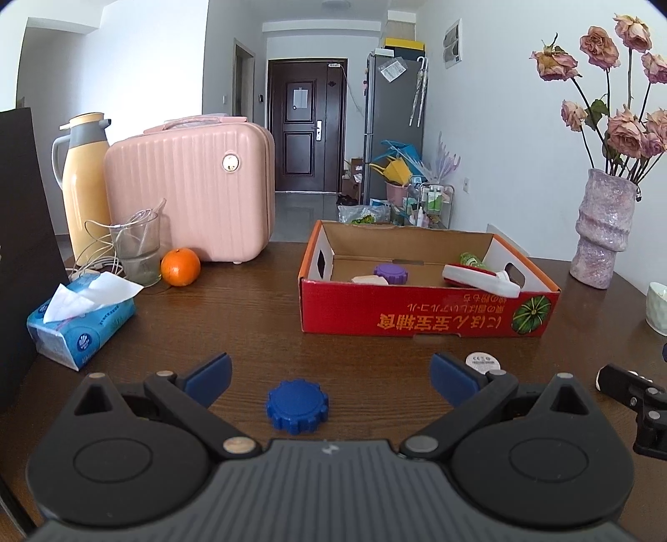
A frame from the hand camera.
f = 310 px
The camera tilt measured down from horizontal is 25 degrees.
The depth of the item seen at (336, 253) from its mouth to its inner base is 6.9 centimetres.
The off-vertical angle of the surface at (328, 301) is 4 degrees.
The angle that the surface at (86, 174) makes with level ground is 83 degrees.
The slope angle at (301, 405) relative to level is 2 degrees.
